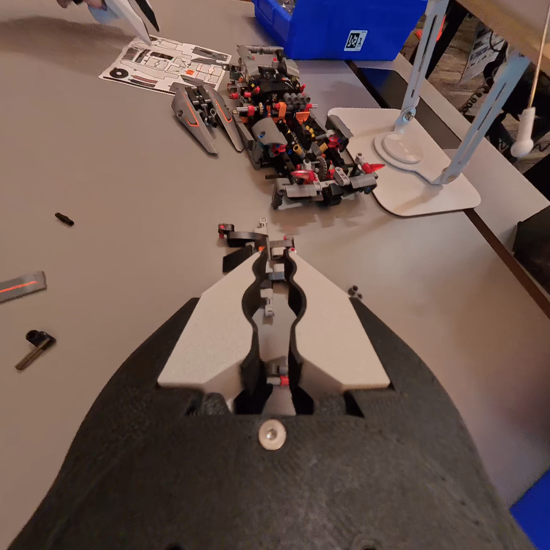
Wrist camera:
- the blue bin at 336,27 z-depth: 41.2 centimeters
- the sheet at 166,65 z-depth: 35.4 centimeters
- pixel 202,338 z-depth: 7.6 centimeters
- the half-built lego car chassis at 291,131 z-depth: 28.8 centimeters
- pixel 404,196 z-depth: 30.0 centimeters
